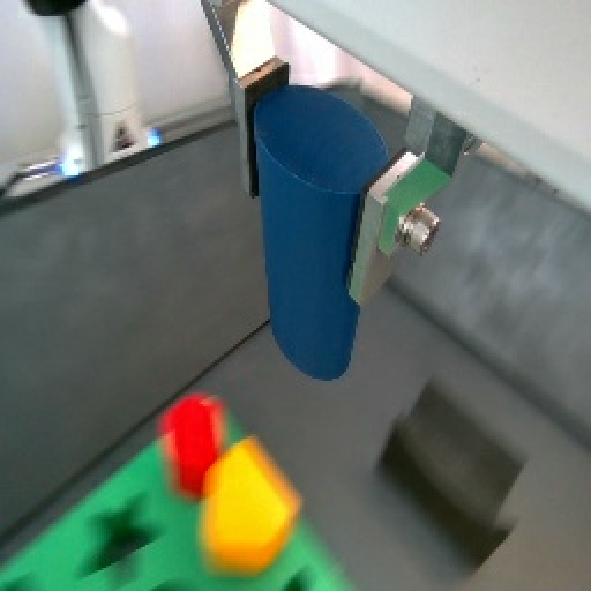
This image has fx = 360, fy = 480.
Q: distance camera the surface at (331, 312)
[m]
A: 0.154
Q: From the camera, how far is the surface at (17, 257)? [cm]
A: 35.2
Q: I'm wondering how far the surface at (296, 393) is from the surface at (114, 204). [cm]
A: 27.5
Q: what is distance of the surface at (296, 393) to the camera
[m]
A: 0.464
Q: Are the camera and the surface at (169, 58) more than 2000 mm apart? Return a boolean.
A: False
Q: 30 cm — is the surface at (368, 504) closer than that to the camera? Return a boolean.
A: False
